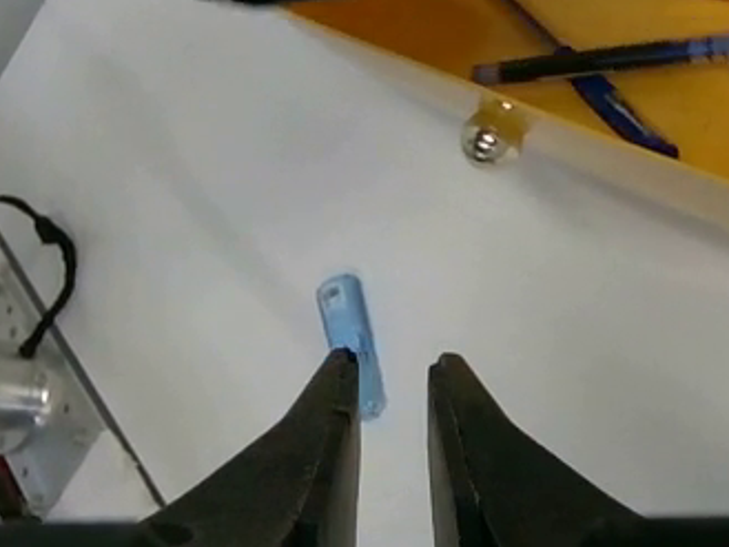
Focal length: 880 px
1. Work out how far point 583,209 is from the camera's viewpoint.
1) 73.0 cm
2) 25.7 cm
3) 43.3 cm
3
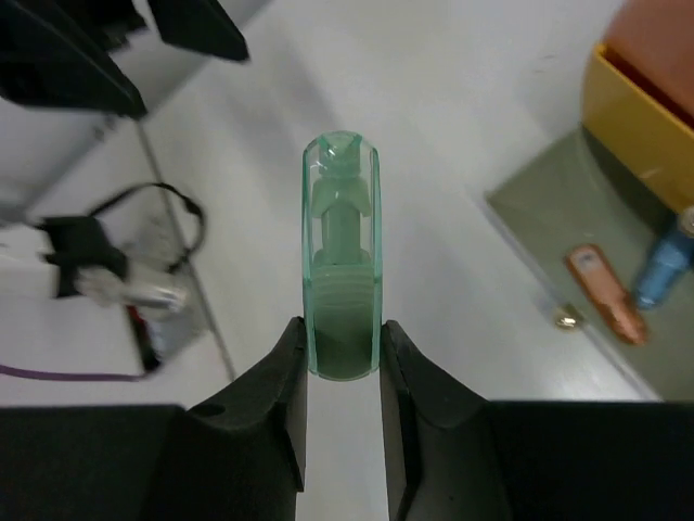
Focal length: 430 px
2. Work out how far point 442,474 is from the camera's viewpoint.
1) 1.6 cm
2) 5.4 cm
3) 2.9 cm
2
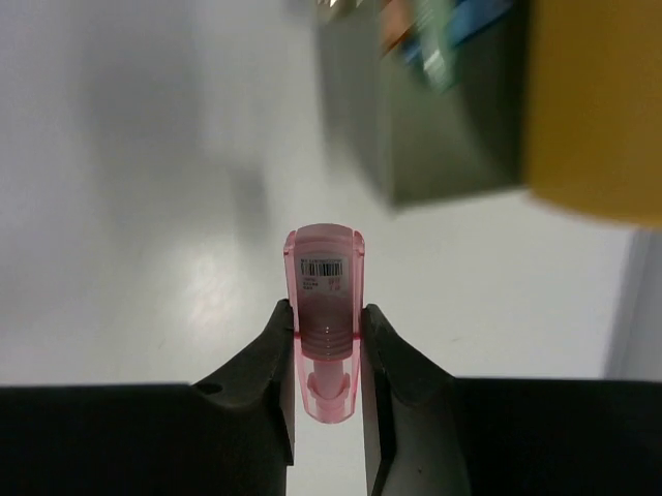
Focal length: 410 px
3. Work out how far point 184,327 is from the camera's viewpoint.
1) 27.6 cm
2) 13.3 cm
1
